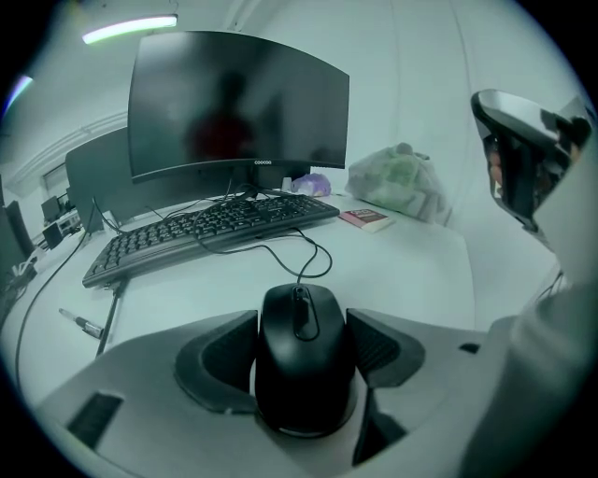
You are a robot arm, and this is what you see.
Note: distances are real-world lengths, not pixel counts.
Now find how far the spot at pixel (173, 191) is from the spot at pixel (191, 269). Somewhere around 32.0cm.
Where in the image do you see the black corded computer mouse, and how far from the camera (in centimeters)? (302, 365), 7.0cm
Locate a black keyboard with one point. (206, 230)
